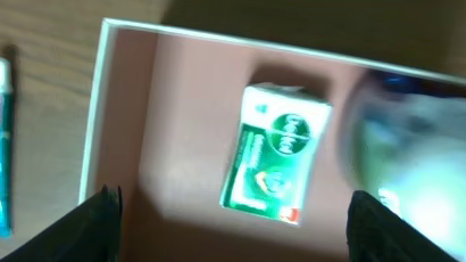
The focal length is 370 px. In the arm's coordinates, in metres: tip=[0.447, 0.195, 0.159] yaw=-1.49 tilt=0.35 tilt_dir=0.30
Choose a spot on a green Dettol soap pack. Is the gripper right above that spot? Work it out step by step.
Green Dettol soap pack: pixel (285, 115)
Where the gripper would land: (251, 119)
Offset right in the picture: about 0.022 m
Offset up in the picture: about 0.003 m
Picture right, in the arm's axes = (cos(yaw), sin(yaw)) = (cos(-1.49), sin(-1.49)) = (0.081, -0.997)
Picture up, in the arm's axes = (-sin(yaw), cos(yaw)) = (0.997, 0.081)
Move = offset right * picture right + offset up * picture up = 0.022 * (0.081, -0.997) + 0.003 * (0.997, 0.081) = (0.005, -0.022) m
Goal = tip + move = (0.447, 0.195) + (0.005, -0.022) = (0.452, 0.173) m
Distance to move = sqrt(0.005^2 + (-0.022)^2) = 0.023 m
Lined up (within 0.02 m)? 0.023 >= 0.02, so no
